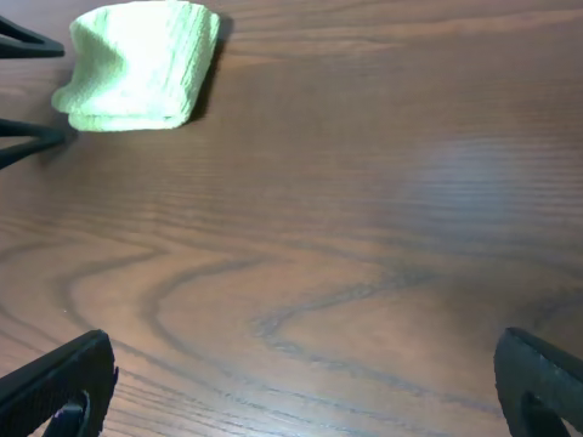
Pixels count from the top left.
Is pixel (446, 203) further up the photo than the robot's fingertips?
Yes.
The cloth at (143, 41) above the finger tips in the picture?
Yes.
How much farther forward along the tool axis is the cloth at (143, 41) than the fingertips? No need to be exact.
~318 millimetres.
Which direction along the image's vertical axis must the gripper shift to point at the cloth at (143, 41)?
Up.
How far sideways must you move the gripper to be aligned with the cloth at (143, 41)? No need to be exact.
Left 142 millimetres.
